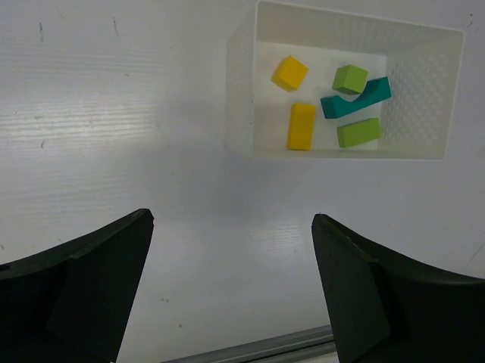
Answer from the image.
If the square light green block at (351, 77) were pushed sideways toward the image's middle, would it go right or left? -> left
I want a half-size crop that excludes the square light green block at (351, 77). Which half do I discard, right or left? -> right
